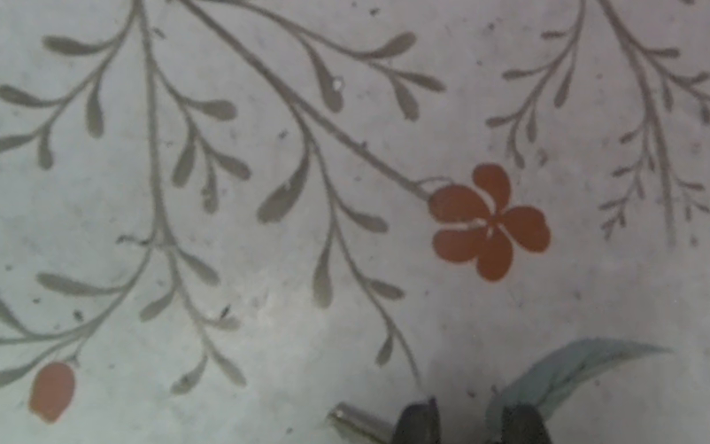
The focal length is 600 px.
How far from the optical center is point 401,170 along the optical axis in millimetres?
95

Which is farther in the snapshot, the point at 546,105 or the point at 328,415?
the point at 328,415

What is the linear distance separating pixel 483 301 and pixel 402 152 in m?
0.026

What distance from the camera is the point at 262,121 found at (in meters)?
0.098

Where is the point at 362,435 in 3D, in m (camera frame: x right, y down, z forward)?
(0.003, 0.032, 0.110)

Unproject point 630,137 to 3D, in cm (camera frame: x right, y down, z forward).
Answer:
(4.3, -1.2, 8.5)

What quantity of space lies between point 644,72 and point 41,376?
0.110 metres

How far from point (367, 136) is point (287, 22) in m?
0.021

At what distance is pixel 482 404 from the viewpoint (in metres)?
0.104

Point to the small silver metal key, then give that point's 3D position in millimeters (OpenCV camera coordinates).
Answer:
(358, 426), at (2, 31, 110)

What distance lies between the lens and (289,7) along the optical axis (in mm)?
91

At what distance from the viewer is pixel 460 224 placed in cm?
9.5

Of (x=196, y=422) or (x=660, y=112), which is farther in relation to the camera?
(x=196, y=422)

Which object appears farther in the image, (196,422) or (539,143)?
(196,422)

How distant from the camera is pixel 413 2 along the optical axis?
0.087 metres

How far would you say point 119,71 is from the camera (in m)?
0.100

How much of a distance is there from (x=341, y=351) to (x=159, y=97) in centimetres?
4.8

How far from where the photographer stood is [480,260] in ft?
0.317
